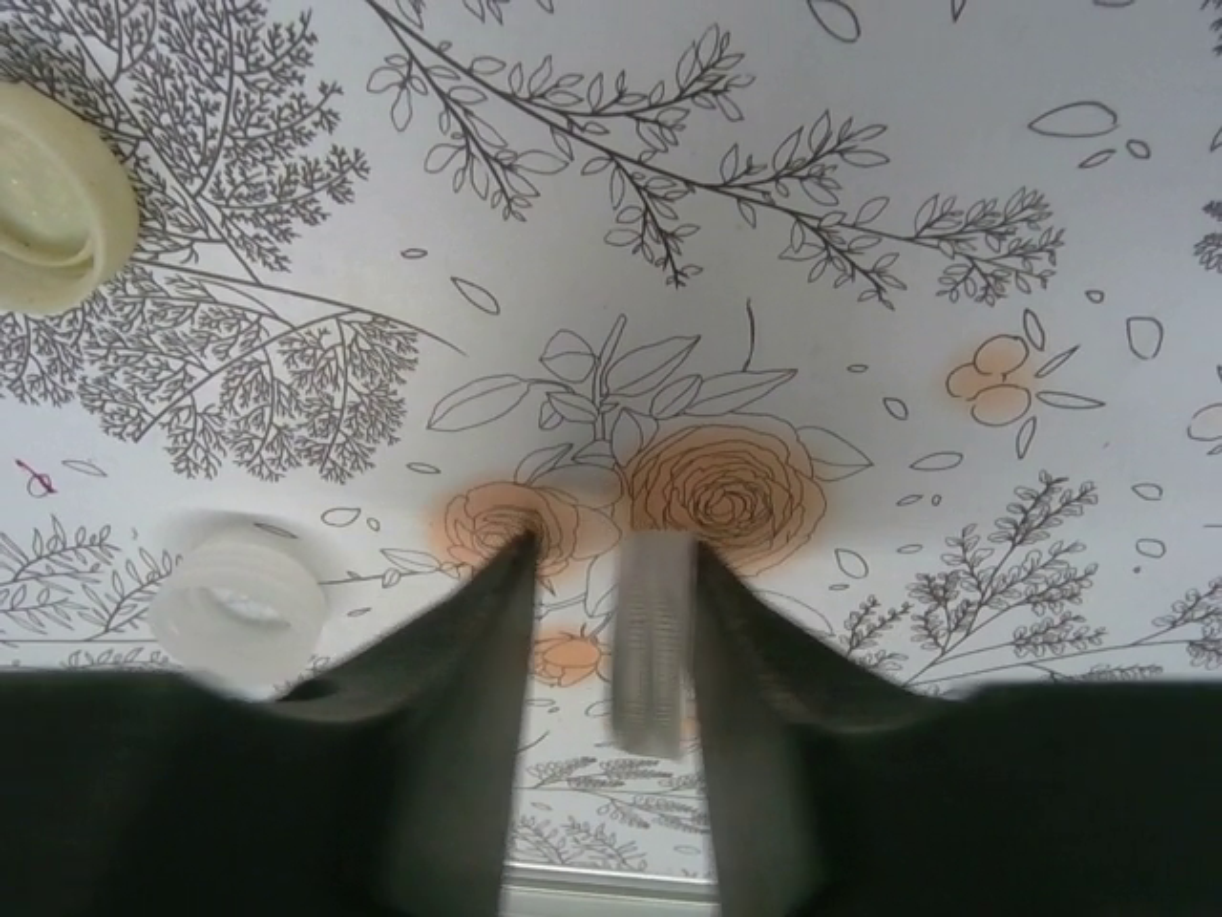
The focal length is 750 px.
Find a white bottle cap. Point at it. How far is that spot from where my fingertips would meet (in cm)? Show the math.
Where the fingertips would meet: pixel (605, 552), depth ≈ 14.9 cm
White bottle cap: pixel (69, 214), depth ≈ 11.2 cm
Forward = object depth - fingertip depth = 11.2 - 14.9 = -3.7 cm
Right of the fingertips ≈ -8.0 cm
Down from the fingertips ≈ -5.5 cm
Distance = √(forward² + right² + down²) = √((-3.7)² + (-8.0)² + (-5.5)²) = 10.4 cm
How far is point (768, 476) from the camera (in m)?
0.138
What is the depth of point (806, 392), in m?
0.127
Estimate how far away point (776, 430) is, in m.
0.132
